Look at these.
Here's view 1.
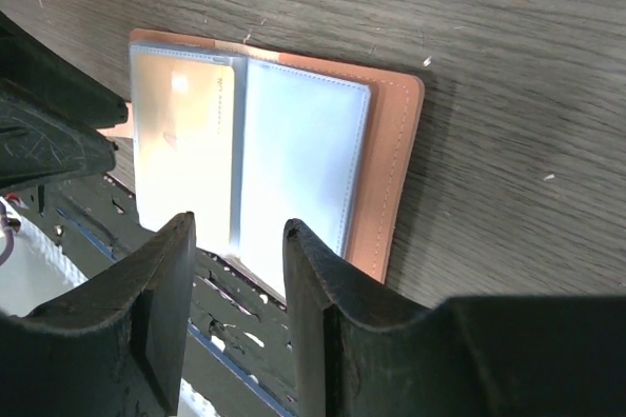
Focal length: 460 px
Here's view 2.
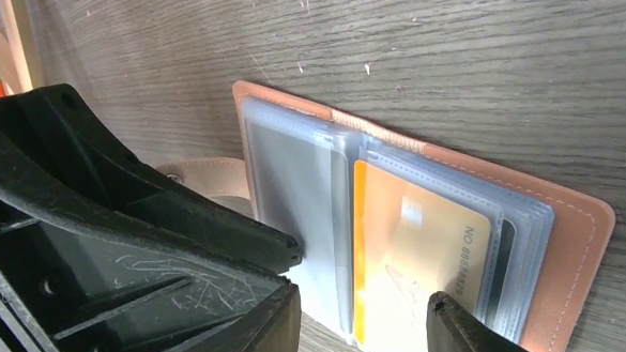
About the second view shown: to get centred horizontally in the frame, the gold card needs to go left.
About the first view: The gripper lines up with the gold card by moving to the left.
